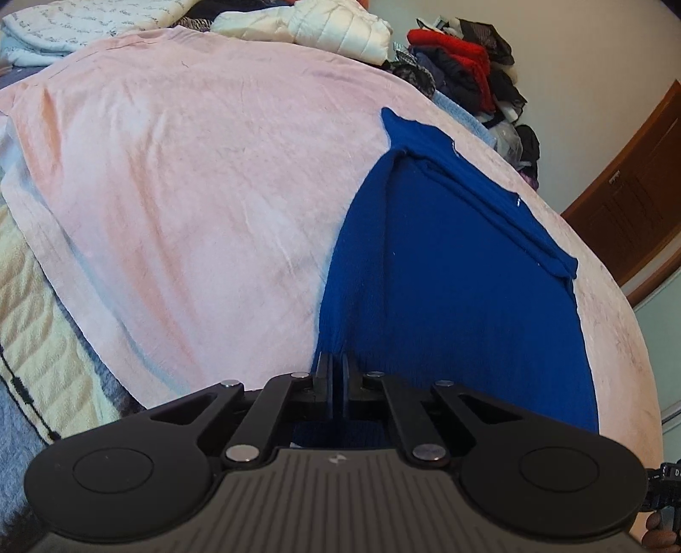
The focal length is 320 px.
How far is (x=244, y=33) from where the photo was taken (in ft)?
1.80

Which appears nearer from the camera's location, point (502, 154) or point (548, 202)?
point (502, 154)

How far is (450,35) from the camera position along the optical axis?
1.43 metres

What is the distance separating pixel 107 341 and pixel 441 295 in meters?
0.25

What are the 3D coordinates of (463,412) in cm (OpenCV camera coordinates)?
(3.4, 3.4, 7.4)

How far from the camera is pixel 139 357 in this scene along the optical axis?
0.496 ft

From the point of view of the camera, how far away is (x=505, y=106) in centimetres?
161.5

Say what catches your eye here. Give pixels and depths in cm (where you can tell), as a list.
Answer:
- wooden door [639,191]
- white puffy jacket [340,30]: 63.6 cm
- pink blanket [191,191]: 20.3 cm
- blue knit sweater [460,272]: 29.1 cm

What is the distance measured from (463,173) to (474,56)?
1557mm

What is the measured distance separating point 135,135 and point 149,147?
0.87 inches

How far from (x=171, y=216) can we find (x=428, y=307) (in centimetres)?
19.6

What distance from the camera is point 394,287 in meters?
0.23

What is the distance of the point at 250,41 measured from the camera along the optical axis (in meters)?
0.51

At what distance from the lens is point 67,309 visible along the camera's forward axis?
142mm

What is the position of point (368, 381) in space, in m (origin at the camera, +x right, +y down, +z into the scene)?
(0.011, 0.034, 0.104)

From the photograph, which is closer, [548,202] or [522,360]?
[522,360]

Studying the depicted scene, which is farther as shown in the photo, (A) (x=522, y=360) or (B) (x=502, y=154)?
(B) (x=502, y=154)

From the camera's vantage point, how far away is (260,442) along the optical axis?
2.43 inches
